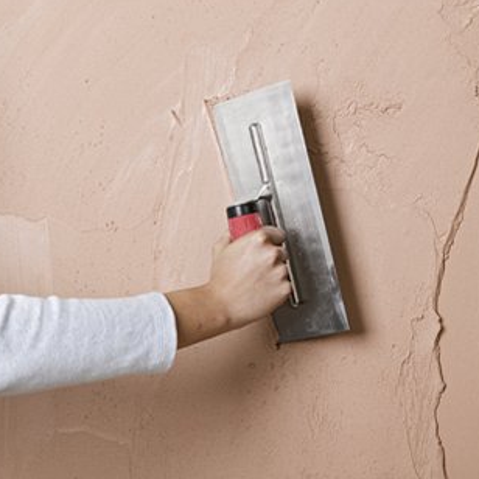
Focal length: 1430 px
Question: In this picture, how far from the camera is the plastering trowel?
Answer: Roughly 1.55m

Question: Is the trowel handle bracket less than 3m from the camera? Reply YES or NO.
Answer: YES

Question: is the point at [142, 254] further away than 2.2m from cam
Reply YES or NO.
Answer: NO

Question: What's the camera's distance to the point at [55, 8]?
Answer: Roughly 1.72m

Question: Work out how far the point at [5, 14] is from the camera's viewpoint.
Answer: Roughly 1.75m

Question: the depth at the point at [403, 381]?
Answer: Roughly 1.53m

